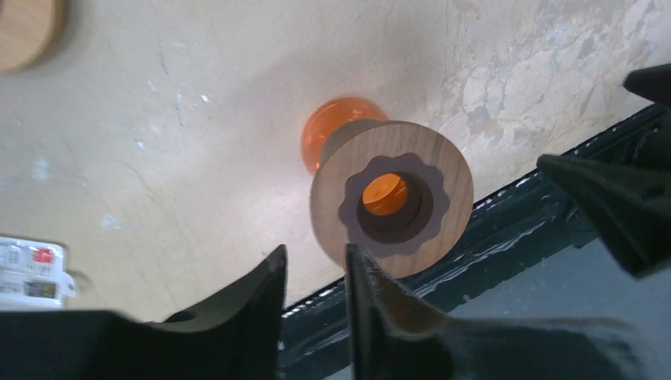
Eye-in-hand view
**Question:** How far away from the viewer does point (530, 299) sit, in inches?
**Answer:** 17.0 in.

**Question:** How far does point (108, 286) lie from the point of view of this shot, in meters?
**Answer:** 0.342 m.

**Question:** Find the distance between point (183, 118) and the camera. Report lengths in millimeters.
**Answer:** 299 mm.

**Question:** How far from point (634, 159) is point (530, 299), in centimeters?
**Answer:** 20.0 cm.

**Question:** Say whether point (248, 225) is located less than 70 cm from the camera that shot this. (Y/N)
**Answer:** Y.

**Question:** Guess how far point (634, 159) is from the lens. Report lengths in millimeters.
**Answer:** 369 mm.

